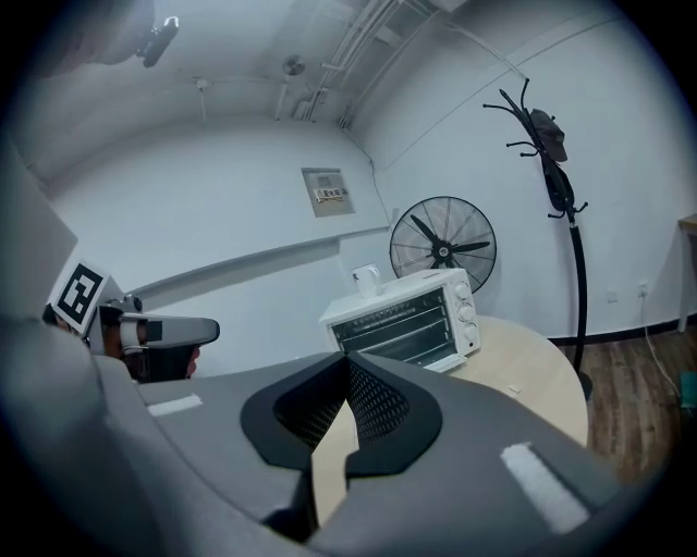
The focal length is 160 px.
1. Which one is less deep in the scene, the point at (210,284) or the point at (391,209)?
The point at (210,284).
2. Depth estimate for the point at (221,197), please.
1.02 metres.
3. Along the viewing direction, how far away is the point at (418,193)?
1.46 metres.
